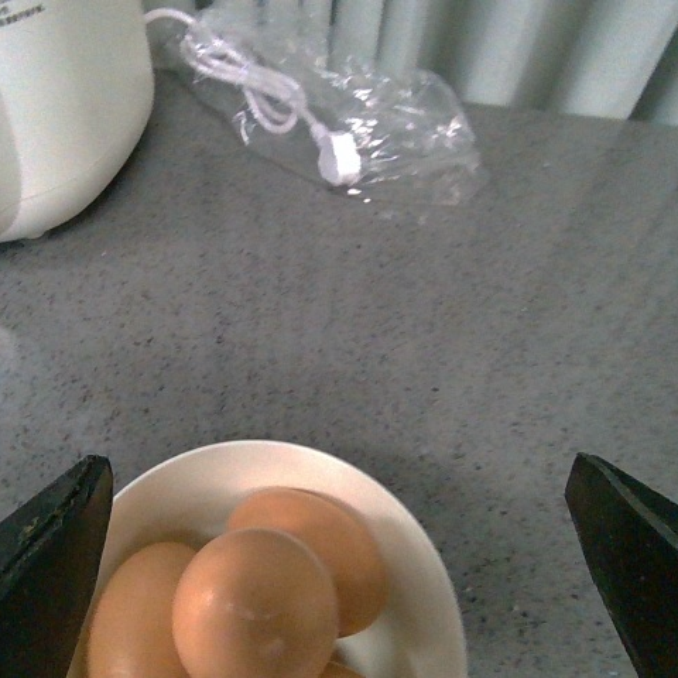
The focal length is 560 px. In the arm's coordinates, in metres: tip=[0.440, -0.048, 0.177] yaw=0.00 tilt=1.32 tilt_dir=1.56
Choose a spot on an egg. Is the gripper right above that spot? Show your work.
Egg: at (254, 613)
Spot straight below the gripper: (307, 579)
Offset right in the image ≈ -0.012 m
Offset up in the image ≈ -0.008 m
Image right, in the arm's axes = (cos(yaw), sin(yaw)) = (cos(0.00), sin(0.00)) = (1.000, 0.000)
Image up, in the arm's axes = (-sin(yaw), cos(yaw)) = (0.000, 1.000)
Move = offset right * image right + offset up * image up = -0.012 * (1.000, 0.000) + (-0.008) * (0.000, 1.000) = (-0.012, -0.008) m
Goal = tip + move = (0.440, -0.048) + (-0.012, -0.008) = (0.428, -0.056) m
Length of the move = sqrt((-0.012)^2 + (-0.008)^2) = 0.014 m
Lined up (within 0.02 m)? 0.014 < 0.02, so yes
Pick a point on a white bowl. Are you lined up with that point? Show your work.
White bowl: at (182, 500)
Spot straight below the gripper: (307, 579)
Offset right in the image ≈ -0.038 m
Offset up in the image ≈ 0.043 m
Image right, in the arm's axes = (cos(yaw), sin(yaw)) = (cos(0.00), sin(0.00)) = (1.000, 0.000)
Image up, in the arm's axes = (-sin(yaw), cos(yaw)) = (0.000, 1.000)
Move = offset right * image right + offset up * image up = -0.038 * (1.000, 0.000) + 0.043 * (0.000, 1.000) = (-0.038, 0.043) m
Goal = tip + move = (0.440, -0.048) + (-0.038, 0.043) = (0.402, -0.005) m
Length of the move = sqrt((-0.038)^2 + 0.043^2) = 0.057 m
Lined up (within 0.02 m)? 0.057 >= 0.02, so no
